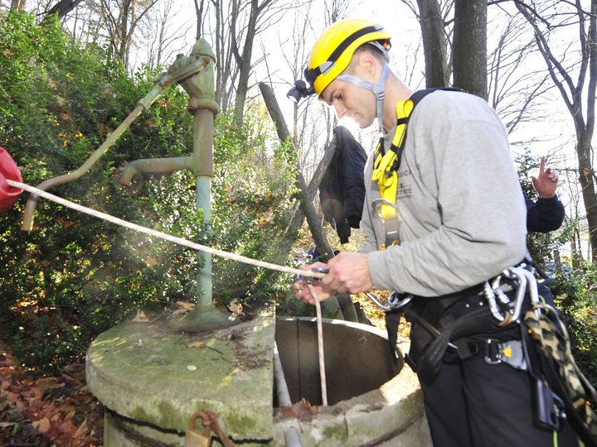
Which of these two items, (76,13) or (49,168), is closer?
(49,168)

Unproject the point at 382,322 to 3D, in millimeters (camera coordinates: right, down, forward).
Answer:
(1331, 1583, 6856)

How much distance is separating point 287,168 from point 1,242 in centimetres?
266

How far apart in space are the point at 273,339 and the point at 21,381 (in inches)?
96.4

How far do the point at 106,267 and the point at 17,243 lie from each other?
95 cm

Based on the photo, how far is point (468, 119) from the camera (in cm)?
153

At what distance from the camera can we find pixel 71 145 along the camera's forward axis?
3.03 metres

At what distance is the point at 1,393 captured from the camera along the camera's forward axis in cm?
318

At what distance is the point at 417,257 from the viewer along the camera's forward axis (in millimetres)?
1605

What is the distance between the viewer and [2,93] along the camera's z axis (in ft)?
10.2

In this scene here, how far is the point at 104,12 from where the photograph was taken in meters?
11.9

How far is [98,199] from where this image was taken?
9.78 ft

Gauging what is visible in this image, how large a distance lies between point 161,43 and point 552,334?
64.9ft

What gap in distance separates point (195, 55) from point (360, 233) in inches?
524

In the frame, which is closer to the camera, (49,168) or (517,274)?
(517,274)

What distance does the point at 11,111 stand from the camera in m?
2.92

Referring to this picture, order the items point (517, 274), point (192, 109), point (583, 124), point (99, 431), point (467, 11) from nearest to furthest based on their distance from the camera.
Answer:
1. point (517, 274)
2. point (192, 109)
3. point (99, 431)
4. point (467, 11)
5. point (583, 124)

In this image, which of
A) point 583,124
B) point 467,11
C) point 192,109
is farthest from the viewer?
point 583,124

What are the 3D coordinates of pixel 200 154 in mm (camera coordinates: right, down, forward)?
(-640, -450, 2616)

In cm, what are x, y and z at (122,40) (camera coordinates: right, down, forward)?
(-528, -550, 1176)

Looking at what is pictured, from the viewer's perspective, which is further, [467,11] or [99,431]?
[467,11]

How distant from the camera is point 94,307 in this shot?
300 cm

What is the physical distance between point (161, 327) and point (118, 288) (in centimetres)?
52
